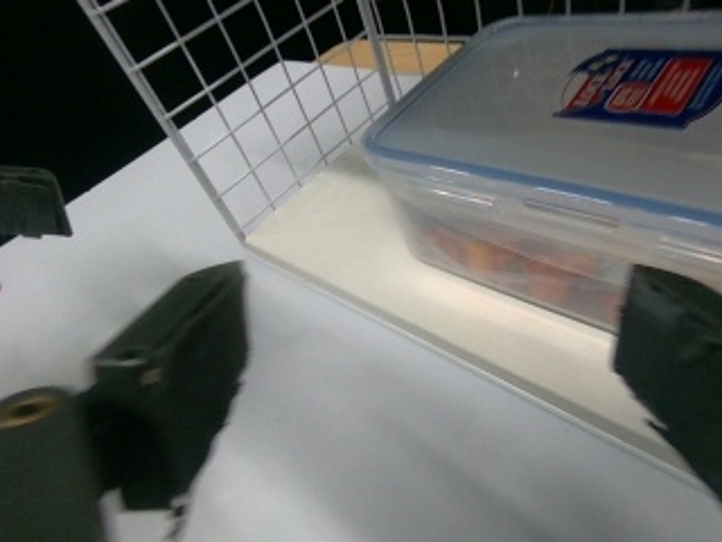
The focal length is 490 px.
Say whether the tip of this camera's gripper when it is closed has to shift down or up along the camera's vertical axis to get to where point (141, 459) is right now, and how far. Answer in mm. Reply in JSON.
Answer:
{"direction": "down", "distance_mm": 19}

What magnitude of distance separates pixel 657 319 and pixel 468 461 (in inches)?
4.85

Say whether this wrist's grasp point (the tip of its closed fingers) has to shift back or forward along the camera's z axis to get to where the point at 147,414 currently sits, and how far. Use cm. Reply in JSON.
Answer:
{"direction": "back", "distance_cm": 4.7}

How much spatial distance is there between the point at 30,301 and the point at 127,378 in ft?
1.15

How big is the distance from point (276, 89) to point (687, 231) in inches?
17.66

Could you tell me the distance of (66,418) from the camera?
0.06 m

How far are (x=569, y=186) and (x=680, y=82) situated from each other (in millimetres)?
60

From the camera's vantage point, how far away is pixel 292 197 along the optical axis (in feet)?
1.05

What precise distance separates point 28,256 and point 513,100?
15.47 inches

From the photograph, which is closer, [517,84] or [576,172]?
[576,172]

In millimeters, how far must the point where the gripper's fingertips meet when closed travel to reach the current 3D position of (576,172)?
73

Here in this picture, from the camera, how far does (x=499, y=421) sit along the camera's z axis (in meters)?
0.19

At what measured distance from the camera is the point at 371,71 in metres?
0.46

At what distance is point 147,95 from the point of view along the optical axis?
0.24 metres

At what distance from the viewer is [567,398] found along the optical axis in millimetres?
172

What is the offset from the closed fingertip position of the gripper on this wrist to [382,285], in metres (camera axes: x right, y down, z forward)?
(-0.003, 0.001, 0.129)

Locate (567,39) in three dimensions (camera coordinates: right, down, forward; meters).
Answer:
(0.089, -0.100, 0.206)

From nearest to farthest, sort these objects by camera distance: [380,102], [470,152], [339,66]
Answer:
1. [470,152]
2. [380,102]
3. [339,66]

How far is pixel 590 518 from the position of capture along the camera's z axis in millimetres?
154

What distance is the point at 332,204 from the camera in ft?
0.99

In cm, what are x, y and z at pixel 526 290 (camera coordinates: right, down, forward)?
(6.8, 0.8, 19.7)

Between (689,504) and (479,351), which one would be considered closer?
(689,504)

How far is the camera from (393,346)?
22.7cm

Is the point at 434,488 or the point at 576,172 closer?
the point at 576,172

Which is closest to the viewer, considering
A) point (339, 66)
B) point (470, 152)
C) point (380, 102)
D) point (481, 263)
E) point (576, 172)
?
point (576, 172)

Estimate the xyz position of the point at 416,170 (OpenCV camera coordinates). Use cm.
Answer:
(2.1, -3.8, 18.5)
